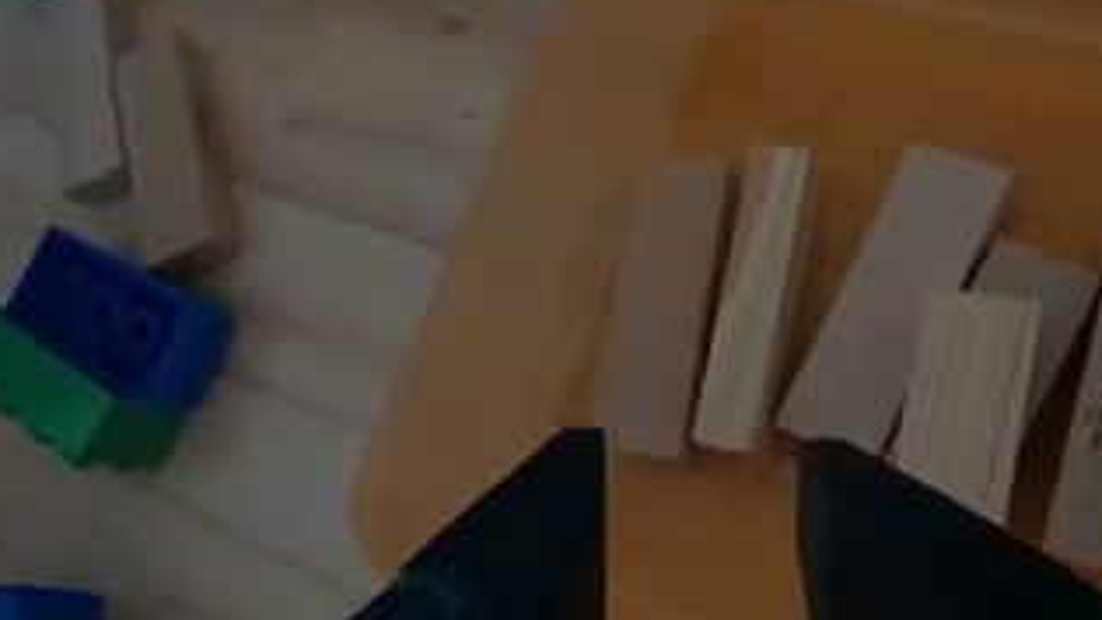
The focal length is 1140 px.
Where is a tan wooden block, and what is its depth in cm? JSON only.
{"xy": [771, 250], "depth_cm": 26.4}
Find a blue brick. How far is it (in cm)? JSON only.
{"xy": [99, 310], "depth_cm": 32.7}
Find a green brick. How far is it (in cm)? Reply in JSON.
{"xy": [99, 429], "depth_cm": 30.9}
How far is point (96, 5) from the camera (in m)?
0.373
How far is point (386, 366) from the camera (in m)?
0.319
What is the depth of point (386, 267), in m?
0.328
